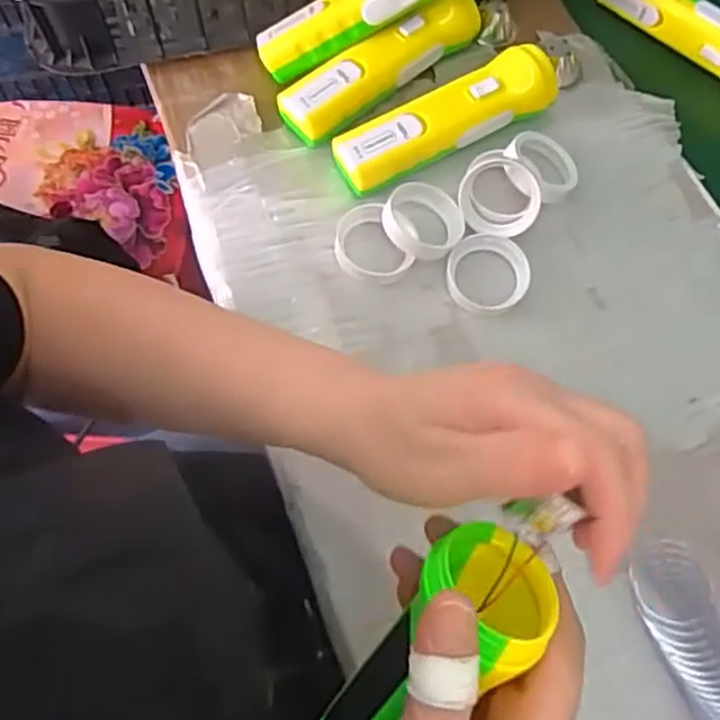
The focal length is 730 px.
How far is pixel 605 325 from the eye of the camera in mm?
454

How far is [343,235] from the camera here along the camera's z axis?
0.465 metres

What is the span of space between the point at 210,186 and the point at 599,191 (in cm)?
26.4

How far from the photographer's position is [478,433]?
27.1 cm

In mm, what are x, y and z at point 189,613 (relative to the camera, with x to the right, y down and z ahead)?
(-57, 82, 282)

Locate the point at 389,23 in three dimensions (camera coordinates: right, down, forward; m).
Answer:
(0.021, -0.235, 0.466)

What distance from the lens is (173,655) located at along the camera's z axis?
270mm

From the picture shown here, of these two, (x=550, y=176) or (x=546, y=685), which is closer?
(x=546, y=685)

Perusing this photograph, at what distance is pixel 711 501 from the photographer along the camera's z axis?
42.2 centimetres

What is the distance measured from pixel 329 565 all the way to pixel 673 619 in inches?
7.18

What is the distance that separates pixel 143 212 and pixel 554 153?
0.422 m

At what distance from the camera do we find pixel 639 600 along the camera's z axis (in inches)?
16.07

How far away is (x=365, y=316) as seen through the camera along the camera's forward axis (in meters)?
0.450

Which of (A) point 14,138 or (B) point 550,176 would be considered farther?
(A) point 14,138

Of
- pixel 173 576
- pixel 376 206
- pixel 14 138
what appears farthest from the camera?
pixel 14 138

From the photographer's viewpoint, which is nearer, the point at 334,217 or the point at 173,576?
the point at 173,576

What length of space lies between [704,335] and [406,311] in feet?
0.631

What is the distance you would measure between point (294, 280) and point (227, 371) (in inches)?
5.05

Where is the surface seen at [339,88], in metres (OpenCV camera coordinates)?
(-0.013, -0.188, 0.468)

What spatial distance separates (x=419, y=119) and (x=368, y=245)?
0.295 feet

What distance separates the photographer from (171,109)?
48.6cm

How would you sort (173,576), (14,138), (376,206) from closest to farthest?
(173,576)
(376,206)
(14,138)

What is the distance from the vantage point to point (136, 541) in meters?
0.267
